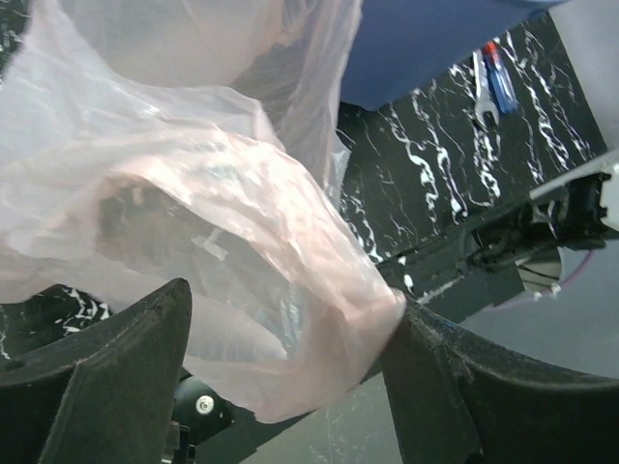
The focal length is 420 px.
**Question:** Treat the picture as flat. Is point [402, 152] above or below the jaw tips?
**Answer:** Above.

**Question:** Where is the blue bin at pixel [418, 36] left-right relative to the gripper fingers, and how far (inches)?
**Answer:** 4.8 inches to the right.

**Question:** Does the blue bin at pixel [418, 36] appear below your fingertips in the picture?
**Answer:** No.

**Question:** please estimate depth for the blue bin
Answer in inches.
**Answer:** 14.8 inches.

